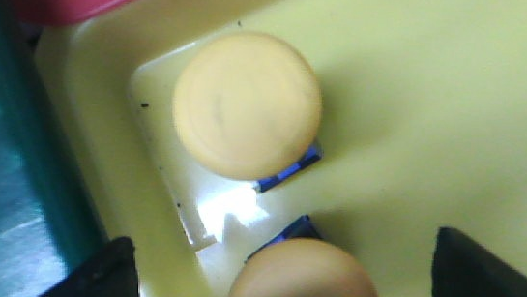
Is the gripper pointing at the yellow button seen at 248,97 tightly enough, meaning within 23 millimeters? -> no
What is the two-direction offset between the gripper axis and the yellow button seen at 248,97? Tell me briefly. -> Shift 10 millimeters to the left and 40 millimeters up.
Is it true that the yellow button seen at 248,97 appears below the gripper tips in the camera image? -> No.
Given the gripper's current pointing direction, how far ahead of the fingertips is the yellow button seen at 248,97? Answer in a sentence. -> Projected onto the approach axis, the distance from the fingertips to the yellow button seen at 248,97 comes to 15 millimeters.
